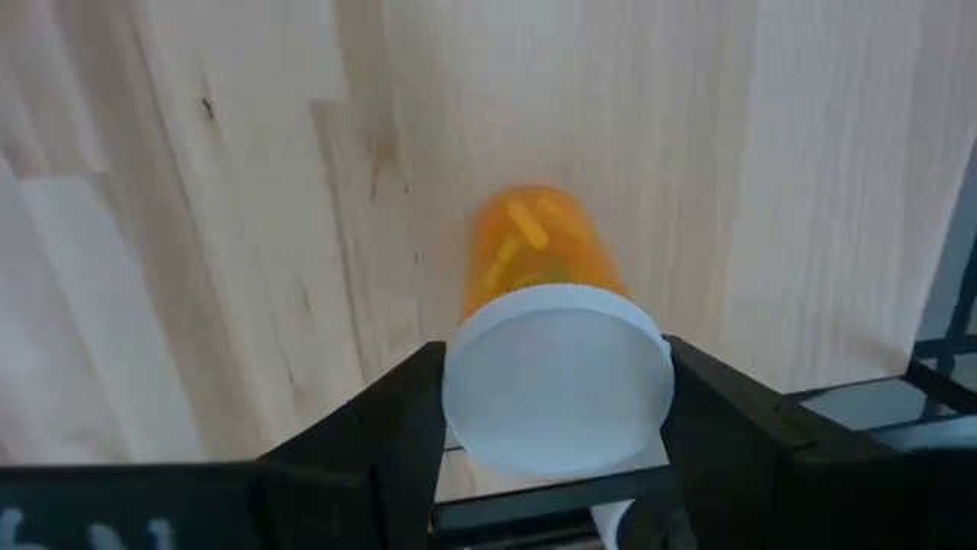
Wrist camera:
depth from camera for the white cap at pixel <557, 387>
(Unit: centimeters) Looks like 9 centimeters.
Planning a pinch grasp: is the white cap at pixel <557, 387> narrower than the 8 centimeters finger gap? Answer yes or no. Yes.
